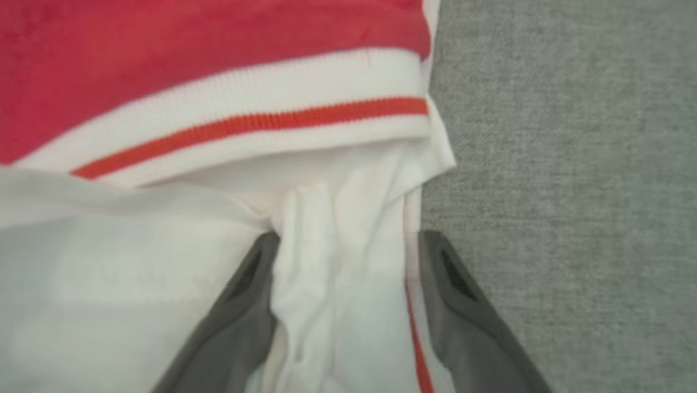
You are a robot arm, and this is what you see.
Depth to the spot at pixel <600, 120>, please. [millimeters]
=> 101
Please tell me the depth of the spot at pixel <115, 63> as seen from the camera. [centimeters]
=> 10.1
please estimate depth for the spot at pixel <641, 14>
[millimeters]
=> 105
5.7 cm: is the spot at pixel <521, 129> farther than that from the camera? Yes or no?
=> Yes
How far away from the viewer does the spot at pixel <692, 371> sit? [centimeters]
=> 9.4
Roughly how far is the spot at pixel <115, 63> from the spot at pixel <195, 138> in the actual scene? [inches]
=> 1.2
